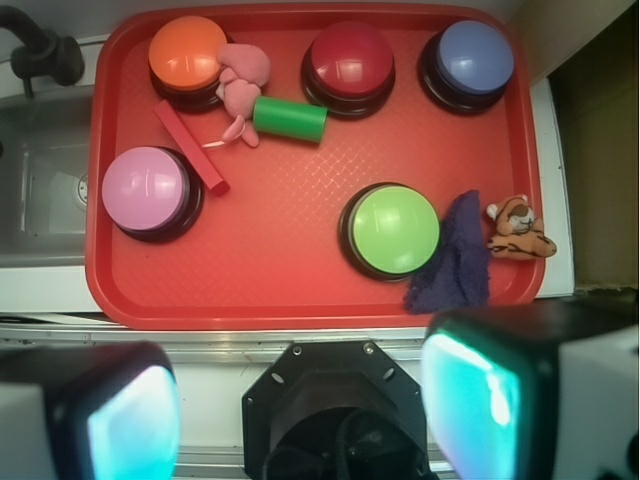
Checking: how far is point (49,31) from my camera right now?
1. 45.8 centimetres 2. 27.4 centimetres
2.
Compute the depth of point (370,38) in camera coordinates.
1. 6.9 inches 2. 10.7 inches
2.
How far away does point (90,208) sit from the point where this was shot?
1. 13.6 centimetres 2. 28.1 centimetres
2.
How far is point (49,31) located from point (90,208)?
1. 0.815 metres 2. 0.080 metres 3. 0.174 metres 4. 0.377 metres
3.
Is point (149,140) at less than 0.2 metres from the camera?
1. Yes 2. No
2.
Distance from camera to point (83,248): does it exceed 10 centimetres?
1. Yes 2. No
1.
